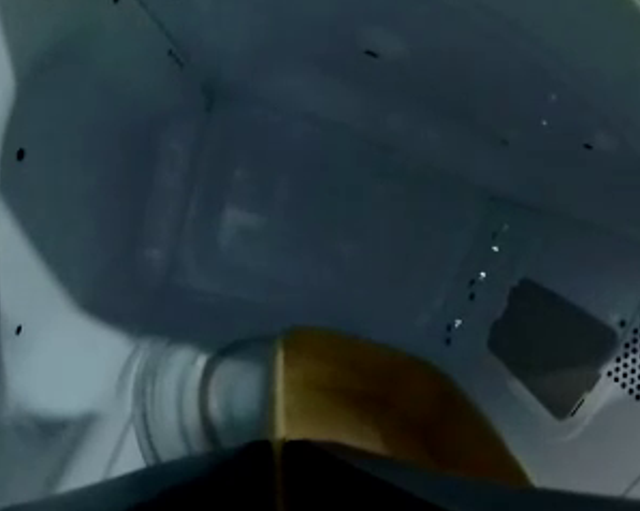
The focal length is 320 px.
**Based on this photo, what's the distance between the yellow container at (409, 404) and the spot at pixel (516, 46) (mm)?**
188mm

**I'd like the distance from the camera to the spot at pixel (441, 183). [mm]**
305mm

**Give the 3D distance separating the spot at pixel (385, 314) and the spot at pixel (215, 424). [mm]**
224mm

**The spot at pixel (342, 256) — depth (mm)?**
314mm

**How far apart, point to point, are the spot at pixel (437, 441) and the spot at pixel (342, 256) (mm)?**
188mm

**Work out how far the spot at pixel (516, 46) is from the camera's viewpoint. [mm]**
103mm

